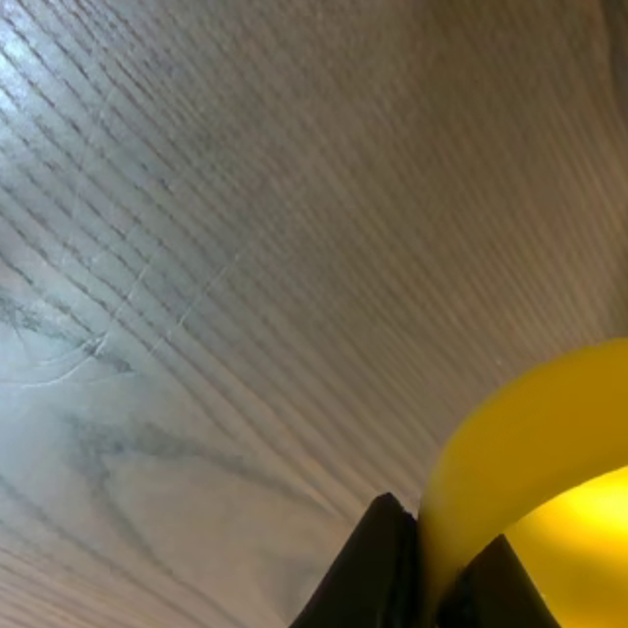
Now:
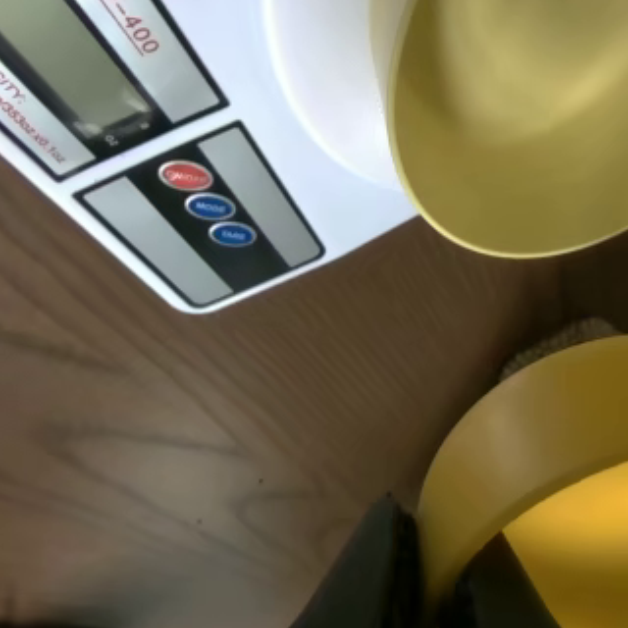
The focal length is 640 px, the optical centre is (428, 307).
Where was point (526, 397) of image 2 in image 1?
moved
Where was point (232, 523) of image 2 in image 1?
out of view
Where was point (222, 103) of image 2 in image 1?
out of view
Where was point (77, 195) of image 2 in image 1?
hidden
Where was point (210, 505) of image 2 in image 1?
out of view
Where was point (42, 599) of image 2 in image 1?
out of view
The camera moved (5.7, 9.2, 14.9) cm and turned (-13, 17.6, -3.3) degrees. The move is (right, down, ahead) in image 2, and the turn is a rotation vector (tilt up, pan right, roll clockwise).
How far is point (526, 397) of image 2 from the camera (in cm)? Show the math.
Same point in image 1: it moved, so can't triangulate
Depth by eye ≈ 8.4 cm
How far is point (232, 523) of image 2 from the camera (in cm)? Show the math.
Same point in image 1: out of view, so can't triangulate
Depth by eye ≈ 41.3 cm
